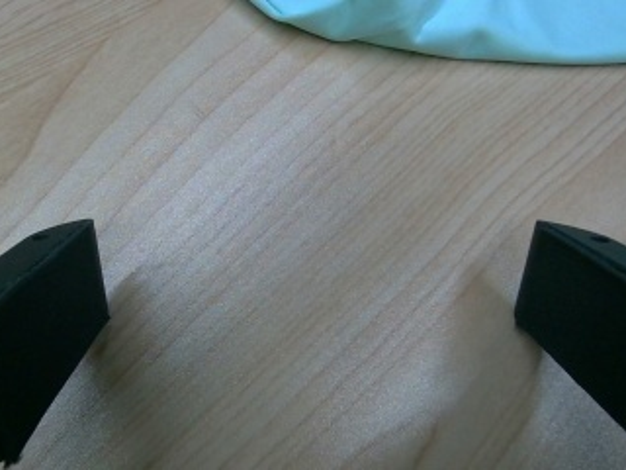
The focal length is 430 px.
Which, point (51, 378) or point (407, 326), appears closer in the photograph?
point (51, 378)

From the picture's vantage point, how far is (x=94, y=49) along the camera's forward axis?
0.123 meters

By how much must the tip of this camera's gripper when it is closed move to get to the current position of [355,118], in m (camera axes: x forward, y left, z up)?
(0.005, -0.012, 0.040)

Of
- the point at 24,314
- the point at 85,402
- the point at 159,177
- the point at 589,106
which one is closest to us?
the point at 24,314

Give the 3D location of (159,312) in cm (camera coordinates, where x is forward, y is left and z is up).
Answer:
(9.3, 3.5, -1.7)

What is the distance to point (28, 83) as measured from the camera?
4.56 inches

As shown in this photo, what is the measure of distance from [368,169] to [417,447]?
0.066m

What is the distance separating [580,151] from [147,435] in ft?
0.421

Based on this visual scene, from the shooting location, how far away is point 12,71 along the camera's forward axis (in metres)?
0.117

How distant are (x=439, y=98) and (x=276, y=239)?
0.209 feet

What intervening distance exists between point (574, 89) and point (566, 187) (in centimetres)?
3.5

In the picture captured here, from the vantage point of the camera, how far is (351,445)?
0.086 metres

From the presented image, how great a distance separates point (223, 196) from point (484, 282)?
0.216 ft

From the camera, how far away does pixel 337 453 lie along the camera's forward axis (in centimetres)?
8.5

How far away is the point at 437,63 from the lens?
0.130 m

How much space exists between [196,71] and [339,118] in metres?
0.044

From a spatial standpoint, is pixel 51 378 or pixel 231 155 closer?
pixel 51 378

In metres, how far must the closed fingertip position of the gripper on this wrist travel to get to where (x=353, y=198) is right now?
0.020

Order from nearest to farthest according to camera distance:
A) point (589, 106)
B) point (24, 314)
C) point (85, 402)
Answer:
point (24, 314) < point (85, 402) < point (589, 106)

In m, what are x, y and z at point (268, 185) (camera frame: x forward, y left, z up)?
(0.109, 0.011, 0.013)

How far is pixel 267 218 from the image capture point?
0.105 metres

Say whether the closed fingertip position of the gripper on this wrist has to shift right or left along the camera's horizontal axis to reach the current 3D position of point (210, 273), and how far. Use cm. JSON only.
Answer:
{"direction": "left", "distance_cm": 2.4}

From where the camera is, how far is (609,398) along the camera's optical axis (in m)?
0.069

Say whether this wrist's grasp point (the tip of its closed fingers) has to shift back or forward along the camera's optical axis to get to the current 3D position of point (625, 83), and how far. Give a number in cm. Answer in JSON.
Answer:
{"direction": "forward", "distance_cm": 1.8}

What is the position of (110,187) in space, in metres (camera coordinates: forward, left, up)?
(0.105, 0.052, 0.012)

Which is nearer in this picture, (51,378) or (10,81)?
(51,378)

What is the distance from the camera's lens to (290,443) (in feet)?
0.279
